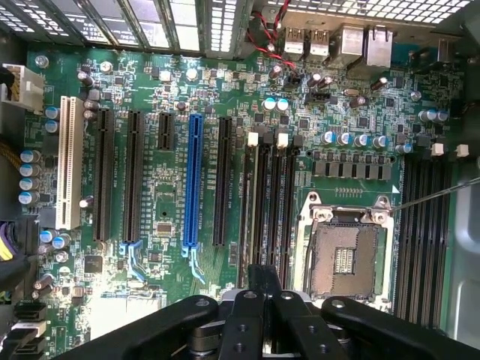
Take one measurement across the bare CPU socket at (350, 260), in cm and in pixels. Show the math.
True span ≈ 4.8 cm
Edges: (313, 259), (374, 262)
Span in pixels = √((374 - 313)² + (262 - 259)²) = 61 px
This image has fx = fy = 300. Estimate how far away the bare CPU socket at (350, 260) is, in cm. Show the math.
Depth = focal length × true span / span in pixels = 300 × 4.8 / 61 = 23.6 cm
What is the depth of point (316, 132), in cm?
21.8
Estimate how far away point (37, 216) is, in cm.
19.7
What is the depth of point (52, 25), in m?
0.174
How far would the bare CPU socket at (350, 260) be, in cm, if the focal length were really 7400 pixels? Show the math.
Depth = focal length × true span / span in pixels = 7400 × 4.8 / 61 = 582.3 cm
